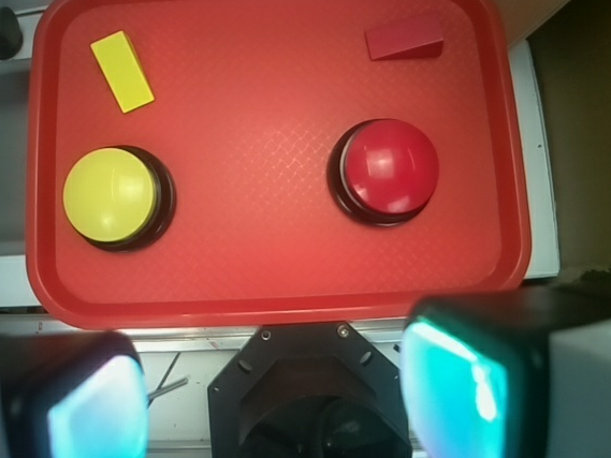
**Question:** how far away is the tray seen at (264, 284) from the red wedge seen at (405, 40)
In millimeters, please. Digits only.
**Answer:** 245

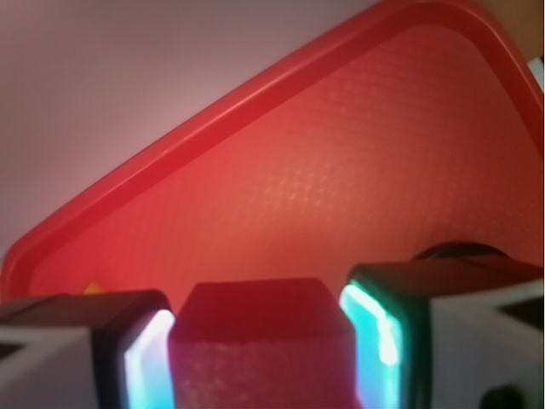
**Question:** how far away is the spot at pixel (212, 123) from the spot at pixel (331, 138)
In millimeters, please. Digits only.
**Answer:** 81

